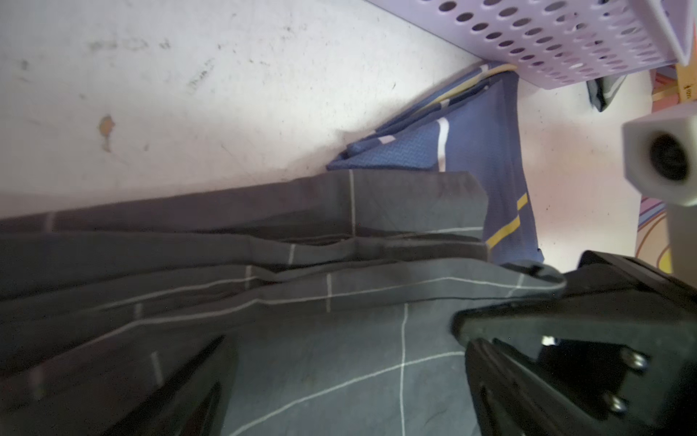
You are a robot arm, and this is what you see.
Does the direction the gripper faces take it within 47mm of the blue cloth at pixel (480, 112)? (Y/N)

N

Relative to the hand, does the basket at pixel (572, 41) fall on the left or right?

right

I need the approach-axis distance from the fingertips to the basket. In millimetres, please. Just the number.

114

Is the blue cloth beyond where the jaws end up after a 50mm advance along their pointing direction? (Y/N)

Y

